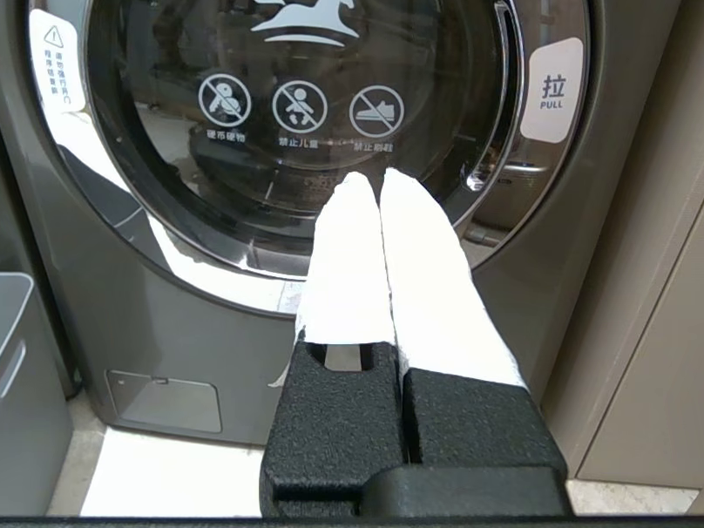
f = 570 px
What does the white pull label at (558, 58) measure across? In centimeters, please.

5.0

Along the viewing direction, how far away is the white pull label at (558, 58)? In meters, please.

0.508

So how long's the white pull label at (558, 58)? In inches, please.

3.7

